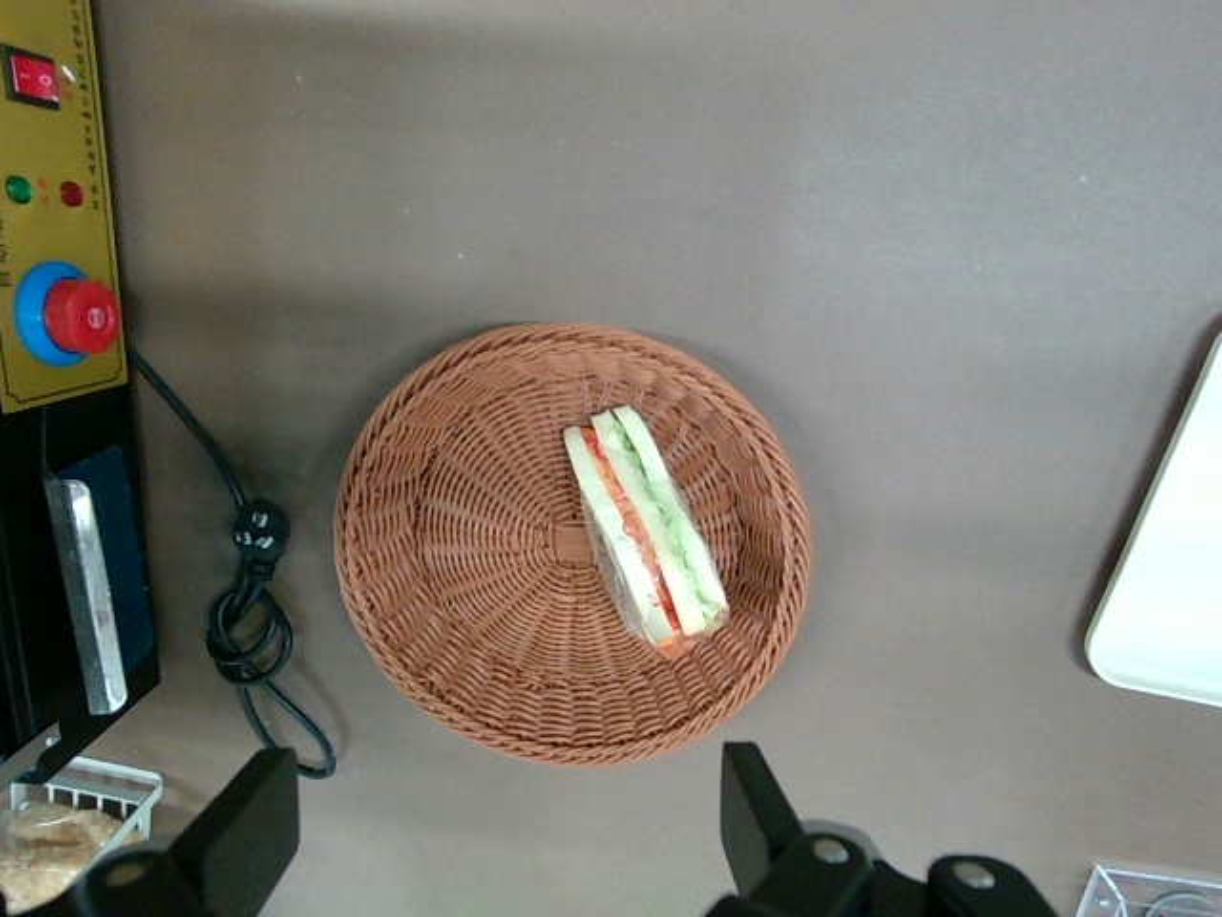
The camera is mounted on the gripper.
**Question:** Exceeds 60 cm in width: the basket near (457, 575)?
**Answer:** no

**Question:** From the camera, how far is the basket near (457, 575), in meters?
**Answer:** 0.510 m

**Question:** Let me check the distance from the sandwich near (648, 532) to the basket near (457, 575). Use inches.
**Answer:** 6.6 in

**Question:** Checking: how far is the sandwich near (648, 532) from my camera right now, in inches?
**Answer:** 16.0 in

